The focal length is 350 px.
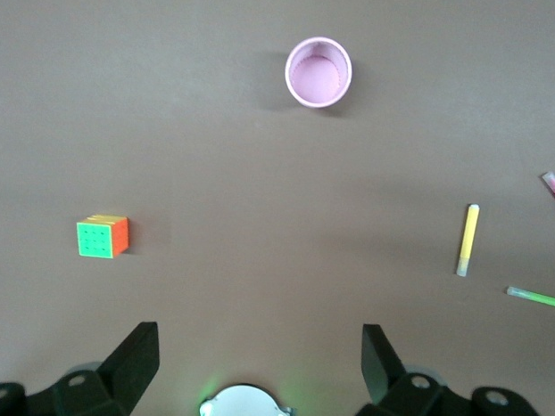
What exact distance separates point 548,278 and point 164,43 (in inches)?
30.72

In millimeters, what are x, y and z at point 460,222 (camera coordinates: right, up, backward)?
(322, -25, -598)

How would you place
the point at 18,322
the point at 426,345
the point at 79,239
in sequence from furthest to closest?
the point at 18,322
the point at 426,345
the point at 79,239

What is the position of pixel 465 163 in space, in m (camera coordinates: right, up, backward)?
(0.316, 0.075, -0.575)

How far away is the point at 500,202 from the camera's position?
58.6cm

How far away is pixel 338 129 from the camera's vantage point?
1.890 ft

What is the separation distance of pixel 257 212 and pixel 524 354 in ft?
1.900

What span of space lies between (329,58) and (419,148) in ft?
0.685

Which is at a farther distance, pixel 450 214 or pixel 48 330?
pixel 48 330

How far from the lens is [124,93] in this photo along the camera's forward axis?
58.5 centimetres

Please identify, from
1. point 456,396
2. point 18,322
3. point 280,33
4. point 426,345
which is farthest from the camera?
point 18,322

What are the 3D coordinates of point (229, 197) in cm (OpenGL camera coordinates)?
(-8.4, 1.9, -61.6)

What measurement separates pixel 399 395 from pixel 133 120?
60.7 centimetres

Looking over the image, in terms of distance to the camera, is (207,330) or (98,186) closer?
(98,186)

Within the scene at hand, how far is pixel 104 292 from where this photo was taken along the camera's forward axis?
2.220ft

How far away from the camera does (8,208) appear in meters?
0.648

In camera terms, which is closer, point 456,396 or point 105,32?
point 456,396

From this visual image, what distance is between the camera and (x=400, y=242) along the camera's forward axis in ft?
2.013

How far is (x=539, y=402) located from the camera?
668 millimetres

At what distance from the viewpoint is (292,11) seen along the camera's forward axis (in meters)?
0.540

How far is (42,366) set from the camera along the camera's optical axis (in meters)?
0.727

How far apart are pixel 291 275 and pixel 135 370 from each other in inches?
20.67

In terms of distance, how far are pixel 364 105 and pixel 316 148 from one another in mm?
104
